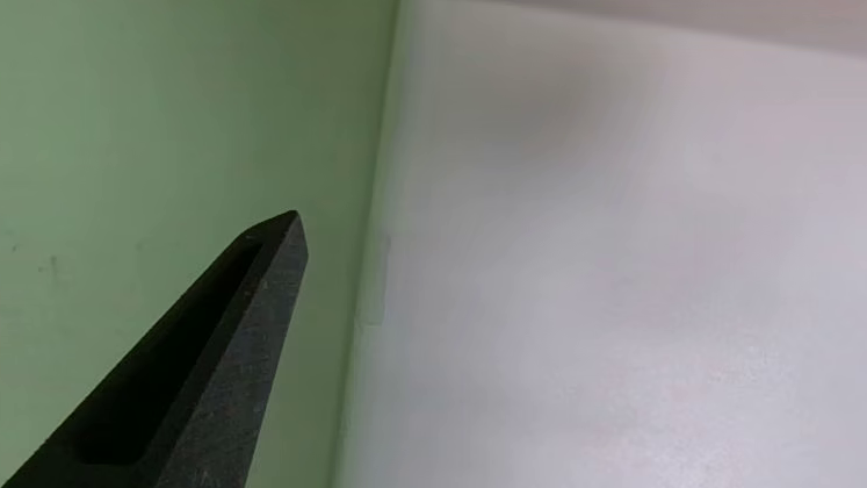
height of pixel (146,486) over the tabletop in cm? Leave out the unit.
19.5
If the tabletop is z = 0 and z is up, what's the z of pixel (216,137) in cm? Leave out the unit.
0.0
